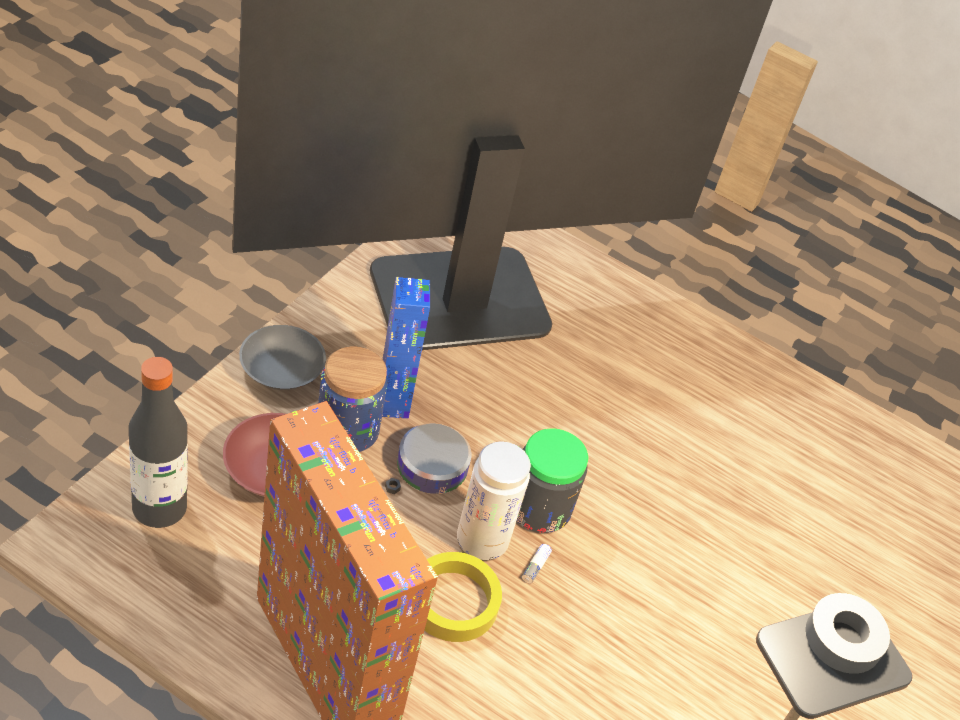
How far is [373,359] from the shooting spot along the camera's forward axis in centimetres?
153.9

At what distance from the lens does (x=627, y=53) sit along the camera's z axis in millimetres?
1549

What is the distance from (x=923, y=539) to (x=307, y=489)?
0.841 meters

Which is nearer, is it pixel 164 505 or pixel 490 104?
pixel 164 505

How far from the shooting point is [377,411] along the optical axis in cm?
154.7

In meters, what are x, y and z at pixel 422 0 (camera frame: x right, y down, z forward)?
(-0.061, -0.380, 1.415)

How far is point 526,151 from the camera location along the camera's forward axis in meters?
1.620

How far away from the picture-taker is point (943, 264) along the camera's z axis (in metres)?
3.397

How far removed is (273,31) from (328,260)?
166.0cm

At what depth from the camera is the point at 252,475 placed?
1.538 m

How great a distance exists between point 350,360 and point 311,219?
191 millimetres

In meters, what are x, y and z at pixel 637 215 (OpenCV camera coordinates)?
(0.207, -0.190, 1.761)

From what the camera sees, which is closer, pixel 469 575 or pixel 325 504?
pixel 325 504

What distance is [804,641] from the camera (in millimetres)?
1141

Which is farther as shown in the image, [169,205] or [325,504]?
[169,205]

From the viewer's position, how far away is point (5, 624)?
7.574 ft

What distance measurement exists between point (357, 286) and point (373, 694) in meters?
0.680
